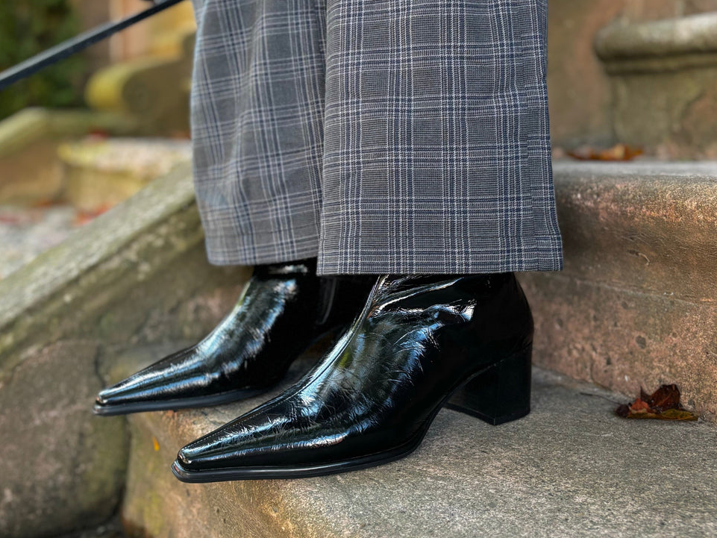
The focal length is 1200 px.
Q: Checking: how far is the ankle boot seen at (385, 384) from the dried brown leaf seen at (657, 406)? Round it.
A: 22cm.
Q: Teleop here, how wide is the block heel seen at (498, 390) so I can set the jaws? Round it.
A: 4cm.
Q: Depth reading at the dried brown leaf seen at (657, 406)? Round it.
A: 85cm.
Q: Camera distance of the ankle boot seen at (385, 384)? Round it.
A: 77cm.
